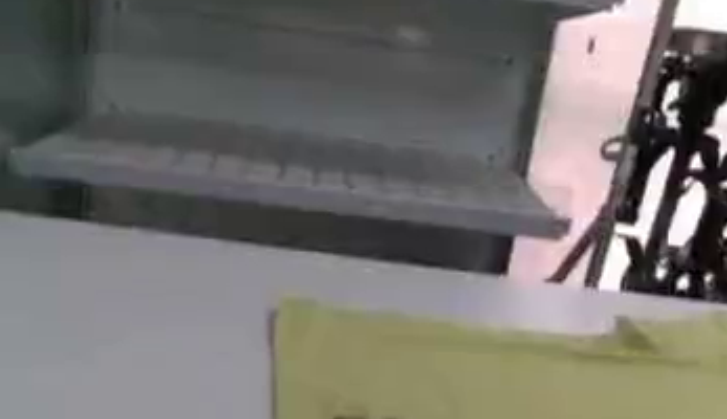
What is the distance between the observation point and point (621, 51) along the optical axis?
4.918 feet

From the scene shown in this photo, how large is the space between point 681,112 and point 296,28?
2.406 feet

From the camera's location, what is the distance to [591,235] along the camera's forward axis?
146.8cm

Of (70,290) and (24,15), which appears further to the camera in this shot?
(24,15)

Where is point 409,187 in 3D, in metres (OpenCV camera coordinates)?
(0.077, -0.035, 1.189)

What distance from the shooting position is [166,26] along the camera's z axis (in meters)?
1.366

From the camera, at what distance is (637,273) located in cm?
130.5

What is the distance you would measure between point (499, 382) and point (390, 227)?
101.2cm

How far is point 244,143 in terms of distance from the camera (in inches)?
51.25

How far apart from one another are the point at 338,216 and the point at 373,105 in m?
0.237

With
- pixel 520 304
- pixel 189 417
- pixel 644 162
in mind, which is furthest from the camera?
pixel 644 162

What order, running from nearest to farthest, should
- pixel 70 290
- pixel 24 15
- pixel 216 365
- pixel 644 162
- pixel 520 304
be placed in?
pixel 216 365
pixel 70 290
pixel 520 304
pixel 24 15
pixel 644 162

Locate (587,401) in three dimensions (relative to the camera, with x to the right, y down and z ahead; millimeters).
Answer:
(148, 127, 451)

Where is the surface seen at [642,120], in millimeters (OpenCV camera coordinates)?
(400, -126, 1027)

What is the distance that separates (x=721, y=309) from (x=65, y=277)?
0.599m

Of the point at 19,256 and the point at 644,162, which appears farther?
the point at 644,162

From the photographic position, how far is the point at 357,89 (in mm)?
1425

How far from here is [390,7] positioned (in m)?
1.390

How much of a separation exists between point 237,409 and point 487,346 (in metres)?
0.205

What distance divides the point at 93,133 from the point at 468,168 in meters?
0.706

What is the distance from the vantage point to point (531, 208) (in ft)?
3.892

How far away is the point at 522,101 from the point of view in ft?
4.779

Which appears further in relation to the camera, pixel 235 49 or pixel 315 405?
pixel 235 49
